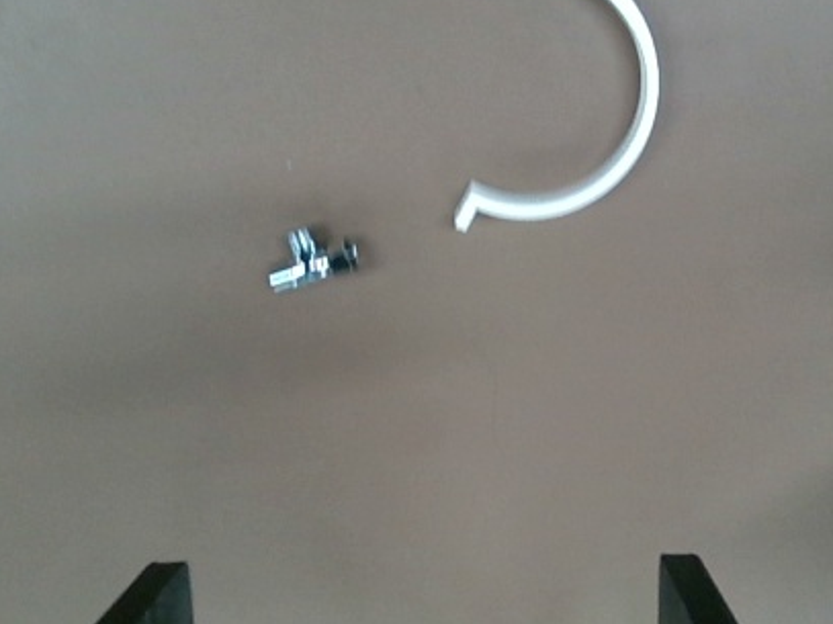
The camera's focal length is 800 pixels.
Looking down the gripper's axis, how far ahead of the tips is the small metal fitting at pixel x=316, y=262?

About 36.8 centimeters

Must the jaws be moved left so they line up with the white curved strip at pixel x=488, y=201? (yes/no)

No

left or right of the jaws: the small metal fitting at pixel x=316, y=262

Left

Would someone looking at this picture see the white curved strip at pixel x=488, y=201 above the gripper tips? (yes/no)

Yes

